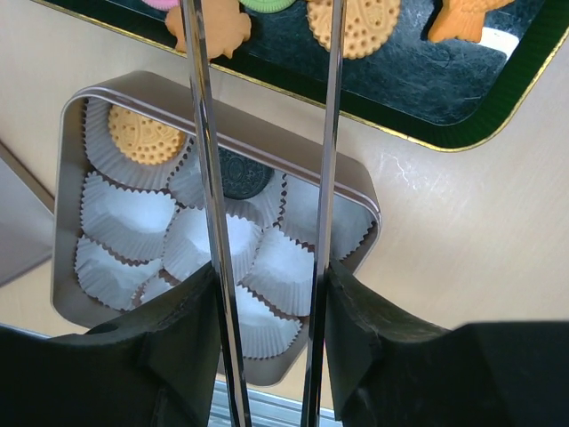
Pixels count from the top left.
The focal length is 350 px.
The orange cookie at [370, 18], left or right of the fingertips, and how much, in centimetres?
I'd say 4.9 centimetres right.

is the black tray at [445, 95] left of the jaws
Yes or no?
no

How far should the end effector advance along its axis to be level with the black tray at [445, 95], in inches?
The black tray at [445, 95]: 4.2 inches.

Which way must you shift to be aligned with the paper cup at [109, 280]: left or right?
The answer is left.

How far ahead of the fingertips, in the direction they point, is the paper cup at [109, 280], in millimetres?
About 64 millimetres.

